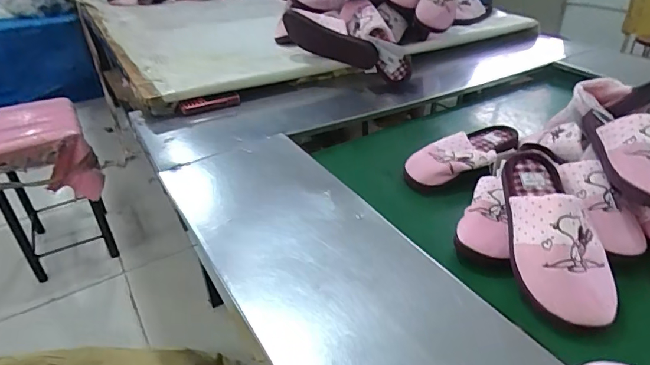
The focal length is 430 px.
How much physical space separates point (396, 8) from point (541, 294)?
0.853 meters

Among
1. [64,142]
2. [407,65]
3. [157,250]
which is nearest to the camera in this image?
[407,65]

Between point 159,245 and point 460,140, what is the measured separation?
1.270 meters

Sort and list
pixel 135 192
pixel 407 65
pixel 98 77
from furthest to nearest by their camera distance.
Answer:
pixel 98 77, pixel 135 192, pixel 407 65

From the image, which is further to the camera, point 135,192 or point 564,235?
point 135,192

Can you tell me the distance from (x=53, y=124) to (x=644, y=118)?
5.028 feet

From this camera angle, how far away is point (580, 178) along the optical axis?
1.942 feet

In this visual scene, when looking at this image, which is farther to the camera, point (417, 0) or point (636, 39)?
point (636, 39)

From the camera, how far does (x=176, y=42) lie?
143.4 cm

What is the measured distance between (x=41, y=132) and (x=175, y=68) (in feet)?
1.948

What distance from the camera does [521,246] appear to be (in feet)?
1.673

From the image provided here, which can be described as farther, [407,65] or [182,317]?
[182,317]

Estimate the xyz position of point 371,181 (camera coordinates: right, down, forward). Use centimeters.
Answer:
(8.5, -0.1, 78.1)

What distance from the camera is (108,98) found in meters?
2.407

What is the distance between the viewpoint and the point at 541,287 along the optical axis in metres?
0.478

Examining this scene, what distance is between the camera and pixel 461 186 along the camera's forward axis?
2.344ft

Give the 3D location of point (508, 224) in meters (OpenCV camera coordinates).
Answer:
(0.242, 0.055, 0.559)

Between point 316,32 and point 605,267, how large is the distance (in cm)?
81.9

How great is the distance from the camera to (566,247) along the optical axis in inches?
18.72

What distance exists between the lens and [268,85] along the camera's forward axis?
1.021 metres

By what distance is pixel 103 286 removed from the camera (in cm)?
153.3

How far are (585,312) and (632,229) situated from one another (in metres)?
0.174

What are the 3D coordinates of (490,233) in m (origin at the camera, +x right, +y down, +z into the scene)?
(0.221, 0.068, 0.565)
